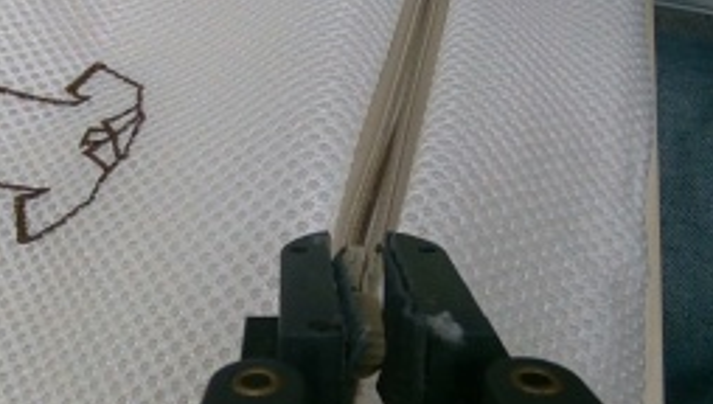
Could you estimate how far pixel x=158, y=102 is from the camera in cm? Roughly is fine.
About 18cm

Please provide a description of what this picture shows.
A dark gripper holds a small beige piece at the end of a beige, zipper-like strip running across white mesh fabric, with a brown stitched outline on the left and a blue textured surface on the right.

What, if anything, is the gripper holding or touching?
A small beige piece on the strip

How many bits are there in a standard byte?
Eight bits

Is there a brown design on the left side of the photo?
Yes, there is.

